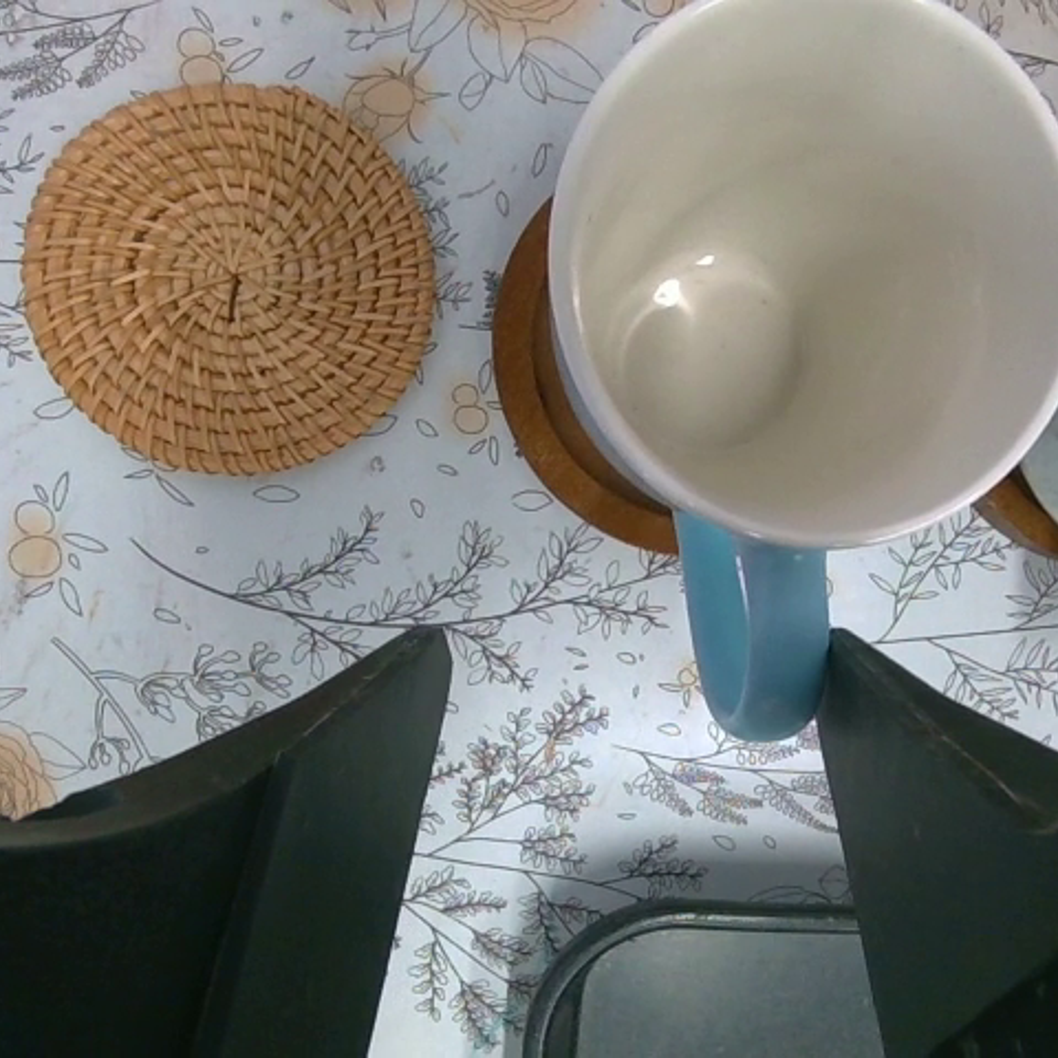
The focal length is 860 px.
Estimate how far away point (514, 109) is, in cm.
22.3
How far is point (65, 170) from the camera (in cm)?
20.5
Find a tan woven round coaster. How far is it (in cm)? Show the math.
Location: (230, 254)
Edge pixels: (23, 278), (433, 278)
Size in the image = 433 - 23 = 410 px
Actual size ~ 9.8 cm
Depth = focal length * actual size / size in the image = 860 * 9.8 / 410 = 20.6 cm
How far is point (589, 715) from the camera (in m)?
0.236
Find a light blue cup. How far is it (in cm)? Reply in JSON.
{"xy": [823, 230], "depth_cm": 18.7}
